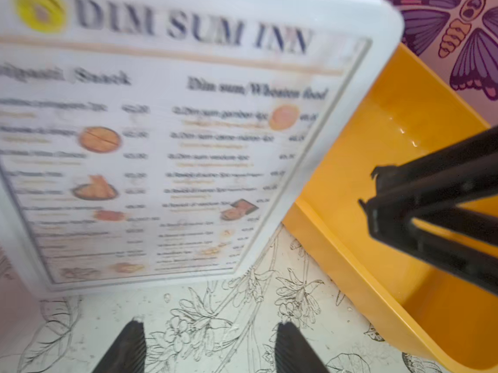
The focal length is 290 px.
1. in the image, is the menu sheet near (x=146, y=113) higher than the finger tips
yes
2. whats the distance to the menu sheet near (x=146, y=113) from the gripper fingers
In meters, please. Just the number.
0.079
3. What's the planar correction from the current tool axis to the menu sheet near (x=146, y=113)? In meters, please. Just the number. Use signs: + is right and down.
[-0.026, -0.055]
